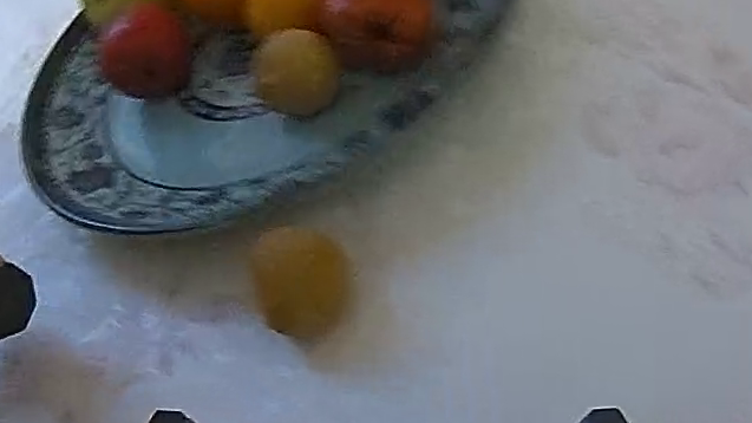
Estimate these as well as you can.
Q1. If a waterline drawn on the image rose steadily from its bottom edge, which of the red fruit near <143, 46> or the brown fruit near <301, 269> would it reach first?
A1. the brown fruit

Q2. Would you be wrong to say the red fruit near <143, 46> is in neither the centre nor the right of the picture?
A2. no

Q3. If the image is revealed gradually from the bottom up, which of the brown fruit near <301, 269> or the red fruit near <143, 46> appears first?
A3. the brown fruit

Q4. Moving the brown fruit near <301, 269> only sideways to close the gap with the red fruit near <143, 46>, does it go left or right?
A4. left

